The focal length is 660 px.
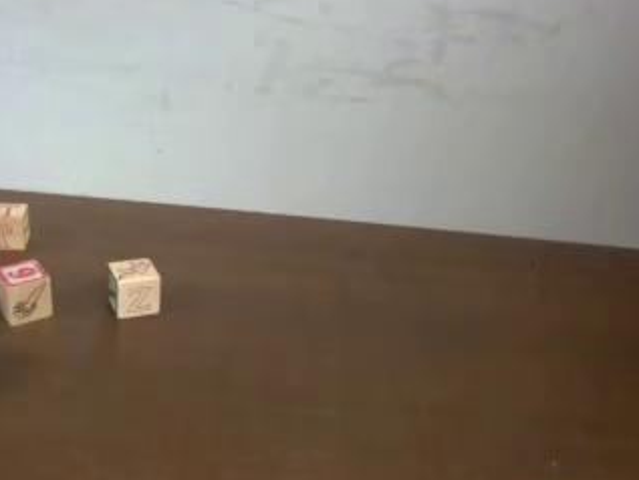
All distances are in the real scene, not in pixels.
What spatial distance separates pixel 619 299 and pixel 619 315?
0.029 m

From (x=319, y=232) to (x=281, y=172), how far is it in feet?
0.217

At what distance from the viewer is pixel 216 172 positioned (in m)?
0.609

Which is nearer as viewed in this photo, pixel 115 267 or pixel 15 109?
pixel 115 267

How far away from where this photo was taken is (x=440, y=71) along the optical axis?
58.8 centimetres

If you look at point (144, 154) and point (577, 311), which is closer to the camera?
point (577, 311)

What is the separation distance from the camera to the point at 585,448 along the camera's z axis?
0.397 metres

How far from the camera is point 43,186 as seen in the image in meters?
0.598

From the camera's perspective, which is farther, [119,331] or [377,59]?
[377,59]

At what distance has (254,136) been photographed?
598 millimetres

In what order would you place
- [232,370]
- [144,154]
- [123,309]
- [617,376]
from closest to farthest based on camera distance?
[232,370] → [123,309] → [617,376] → [144,154]

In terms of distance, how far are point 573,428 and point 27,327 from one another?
341 millimetres

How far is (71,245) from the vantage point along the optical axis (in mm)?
517

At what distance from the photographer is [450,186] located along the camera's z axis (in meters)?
0.635

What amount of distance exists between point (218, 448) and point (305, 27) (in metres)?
0.365

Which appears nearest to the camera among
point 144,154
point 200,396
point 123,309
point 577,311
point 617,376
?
point 200,396

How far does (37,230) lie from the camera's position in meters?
0.530

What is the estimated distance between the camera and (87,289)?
460 millimetres

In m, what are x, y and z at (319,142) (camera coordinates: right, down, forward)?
(-0.003, -0.087, 0.605)

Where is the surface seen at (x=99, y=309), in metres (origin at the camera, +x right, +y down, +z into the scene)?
(-0.153, 0.048, 0.438)

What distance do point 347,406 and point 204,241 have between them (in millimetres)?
224

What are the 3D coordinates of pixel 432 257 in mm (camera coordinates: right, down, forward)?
(93, 16, 596)

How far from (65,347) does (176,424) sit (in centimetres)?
9.9
